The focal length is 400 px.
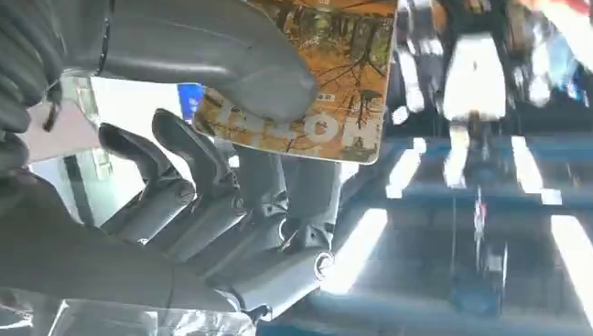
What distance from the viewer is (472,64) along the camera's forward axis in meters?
1.990

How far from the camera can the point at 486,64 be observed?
1.968 meters

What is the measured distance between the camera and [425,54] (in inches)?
89.17

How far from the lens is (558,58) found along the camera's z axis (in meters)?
2.022
